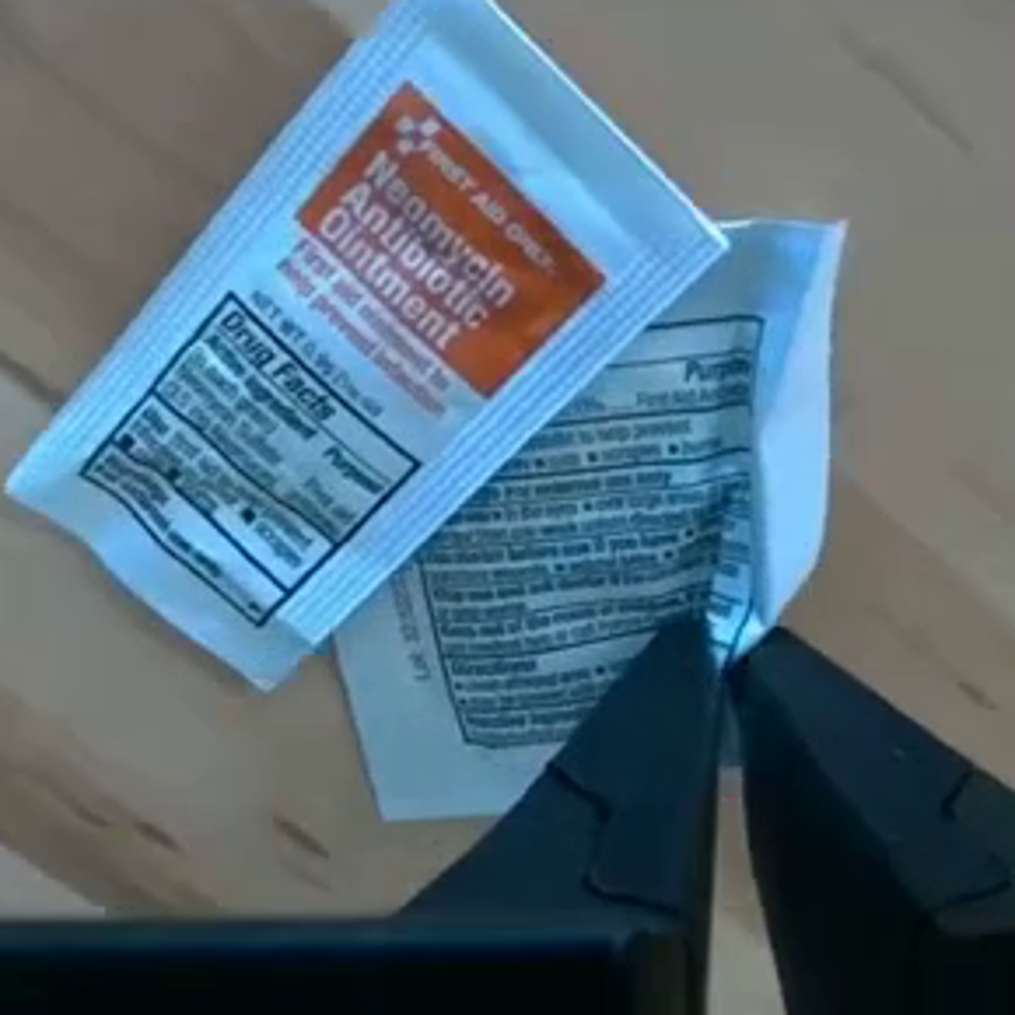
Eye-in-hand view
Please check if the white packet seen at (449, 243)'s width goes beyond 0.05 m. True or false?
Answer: False
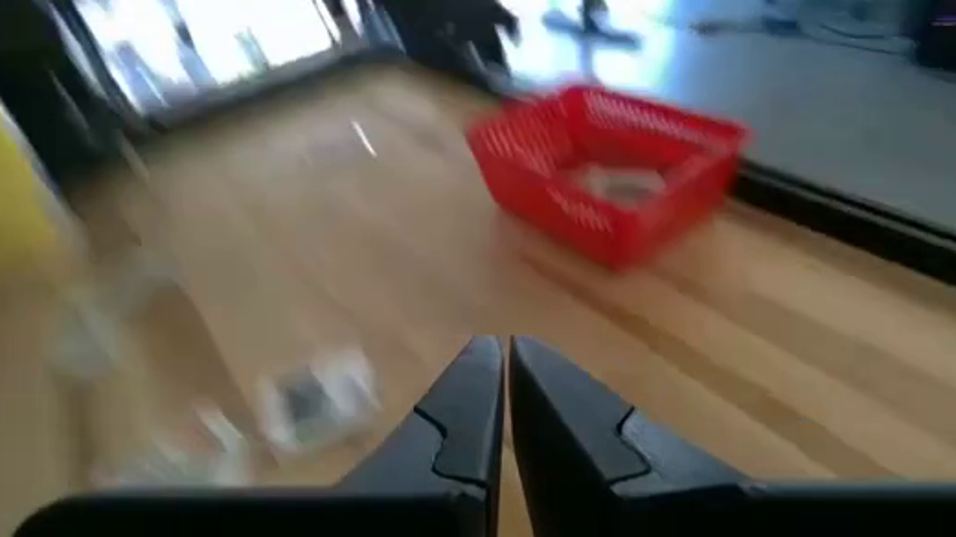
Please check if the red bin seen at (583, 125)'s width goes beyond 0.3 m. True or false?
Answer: False
